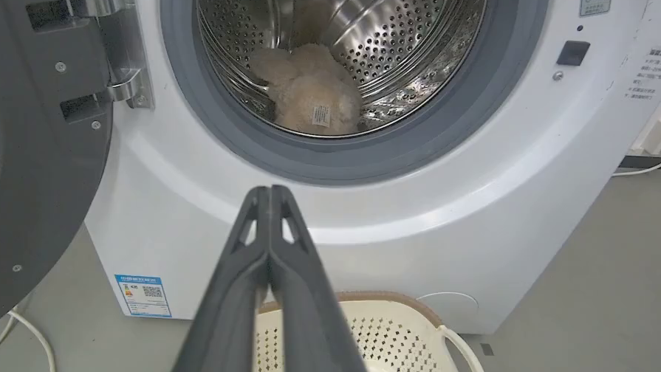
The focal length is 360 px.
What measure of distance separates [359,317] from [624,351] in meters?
0.491

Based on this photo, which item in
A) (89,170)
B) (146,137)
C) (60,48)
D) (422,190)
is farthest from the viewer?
(422,190)

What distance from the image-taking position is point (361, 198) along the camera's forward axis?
44.4cm

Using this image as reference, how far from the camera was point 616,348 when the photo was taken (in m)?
0.672

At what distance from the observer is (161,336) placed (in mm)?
565

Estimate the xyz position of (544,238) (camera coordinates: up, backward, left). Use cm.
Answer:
(-6.4, -47.7, -25.8)

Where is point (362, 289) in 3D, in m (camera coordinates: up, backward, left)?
(-0.146, -0.522, -0.042)

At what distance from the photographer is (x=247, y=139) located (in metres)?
0.383

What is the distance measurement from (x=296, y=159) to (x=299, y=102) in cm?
16.0

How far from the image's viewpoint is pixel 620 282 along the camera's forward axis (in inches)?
30.95

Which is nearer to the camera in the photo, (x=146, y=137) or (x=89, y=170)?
(x=89, y=170)

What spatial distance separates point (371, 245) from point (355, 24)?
0.439 metres

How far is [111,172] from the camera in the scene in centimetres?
37.0

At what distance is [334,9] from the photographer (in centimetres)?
66.2

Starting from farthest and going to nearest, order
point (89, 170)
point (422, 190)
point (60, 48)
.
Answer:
1. point (422, 190)
2. point (89, 170)
3. point (60, 48)

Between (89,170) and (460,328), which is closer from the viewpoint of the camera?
(89,170)

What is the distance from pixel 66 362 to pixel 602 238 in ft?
3.567

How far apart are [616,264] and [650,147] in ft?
1.485

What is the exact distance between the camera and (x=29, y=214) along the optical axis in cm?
27.5

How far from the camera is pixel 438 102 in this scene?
0.429 metres

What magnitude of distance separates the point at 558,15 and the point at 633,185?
943 mm

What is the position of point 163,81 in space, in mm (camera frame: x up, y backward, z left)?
(104, -334, 166)

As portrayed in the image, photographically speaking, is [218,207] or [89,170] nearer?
[89,170]
